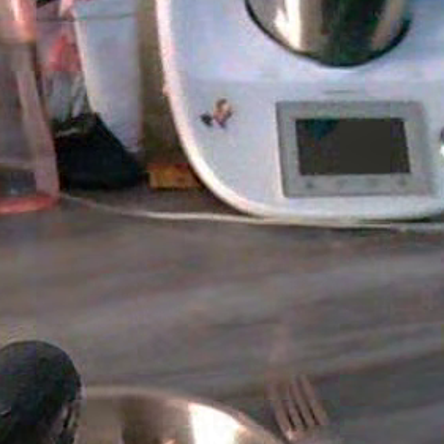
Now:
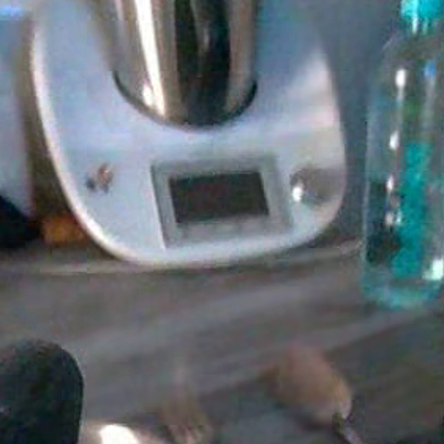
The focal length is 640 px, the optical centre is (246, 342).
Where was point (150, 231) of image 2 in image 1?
[269, 179]
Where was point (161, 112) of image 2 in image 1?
[296, 44]
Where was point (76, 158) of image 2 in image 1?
[194, 90]
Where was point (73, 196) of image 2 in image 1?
[186, 133]
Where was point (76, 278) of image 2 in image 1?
[179, 227]
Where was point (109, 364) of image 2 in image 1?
[209, 325]
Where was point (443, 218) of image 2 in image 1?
out of view
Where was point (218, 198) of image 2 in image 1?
[352, 148]
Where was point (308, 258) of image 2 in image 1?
out of view
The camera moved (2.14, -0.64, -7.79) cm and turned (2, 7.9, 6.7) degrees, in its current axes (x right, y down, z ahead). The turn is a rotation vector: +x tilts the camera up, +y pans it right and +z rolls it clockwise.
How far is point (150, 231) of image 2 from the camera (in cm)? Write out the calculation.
Same point in image 1: (269, 179)
Lens distortion: small
With the camera's turn undone = (269, 179) rotated by (-2, -7.9, -6.7) degrees = (163, 205)
Shift in y = 205 - 231 = -26 px
Pixels from centre = 205 - 342 = -137 px
Depth = (focal length × move down - pixels from centre × move ahead) / shift = (640 × (-0.64) - (-137) × (-7.79)) / (-26) = (-409.6 - 1067.23) / (-26) = -1476.83 / (-26) = 56.8 cm
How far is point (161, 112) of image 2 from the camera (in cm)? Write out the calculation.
Same point in image 1: (296, 44)
Lens distortion: small
With the camera's turn undone = (296, 44) rotated by (-2, -7.9, -6.7) degrees = (174, 71)
Shift in y = 71 - 112 = -41 px
Pixels from centre = 71 - 342 = -271 px
Depth = (focal length × move down - pixels from centre × move ahead) / shift = (640 × (-0.64) - (-271) × (-7.79)) / (-41) = (-409.6 - 2111.09) / (-41) = -2520.69 / (-41) = 61.5 cm
